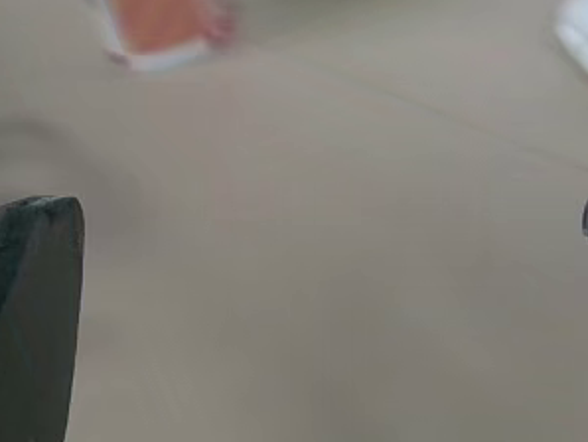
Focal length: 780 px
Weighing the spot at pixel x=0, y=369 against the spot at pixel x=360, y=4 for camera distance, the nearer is the spot at pixel x=0, y=369.
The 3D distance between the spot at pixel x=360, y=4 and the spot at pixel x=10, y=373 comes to 36.0 centimetres.
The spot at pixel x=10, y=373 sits 6.9 centimetres from the camera.
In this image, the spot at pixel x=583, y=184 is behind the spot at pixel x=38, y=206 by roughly 17.6 centimetres.
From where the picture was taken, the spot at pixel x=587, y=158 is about 26.8 centimetres away.
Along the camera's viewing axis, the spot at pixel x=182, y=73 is 38.3 centimetres out.
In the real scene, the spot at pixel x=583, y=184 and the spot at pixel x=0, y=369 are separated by 22.8 centimetres, point to point.
